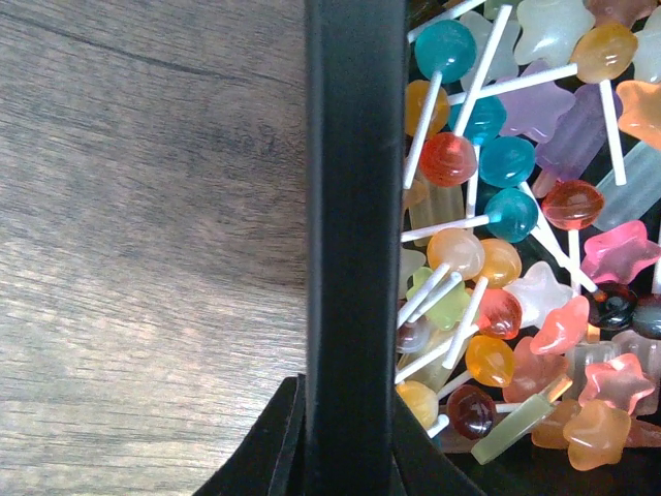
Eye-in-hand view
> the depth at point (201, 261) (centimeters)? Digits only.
12.1
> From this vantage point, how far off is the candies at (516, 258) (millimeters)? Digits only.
113
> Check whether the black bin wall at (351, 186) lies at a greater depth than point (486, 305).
No.
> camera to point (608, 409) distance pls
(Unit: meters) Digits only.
0.118
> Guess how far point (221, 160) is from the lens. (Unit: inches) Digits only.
4.6
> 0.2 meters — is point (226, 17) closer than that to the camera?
Yes.
